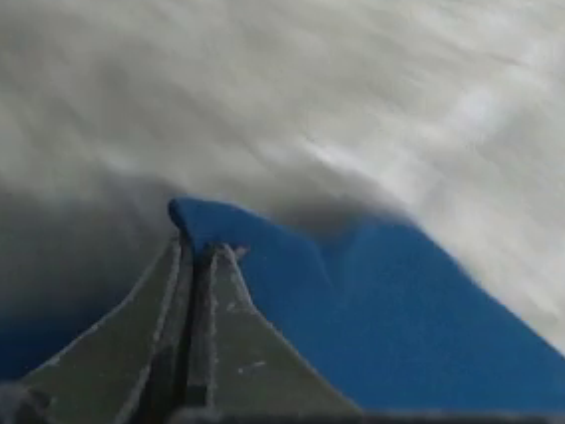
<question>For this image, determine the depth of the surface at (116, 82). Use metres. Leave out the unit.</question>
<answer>0.182</answer>
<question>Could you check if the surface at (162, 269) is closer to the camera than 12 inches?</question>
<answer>Yes.</answer>
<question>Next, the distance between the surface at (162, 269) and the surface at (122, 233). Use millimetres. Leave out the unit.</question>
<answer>69</answer>
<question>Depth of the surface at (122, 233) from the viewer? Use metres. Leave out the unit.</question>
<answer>0.192</answer>
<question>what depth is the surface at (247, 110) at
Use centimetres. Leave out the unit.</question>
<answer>20.8</answer>
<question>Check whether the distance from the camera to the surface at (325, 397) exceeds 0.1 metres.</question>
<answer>No.</answer>
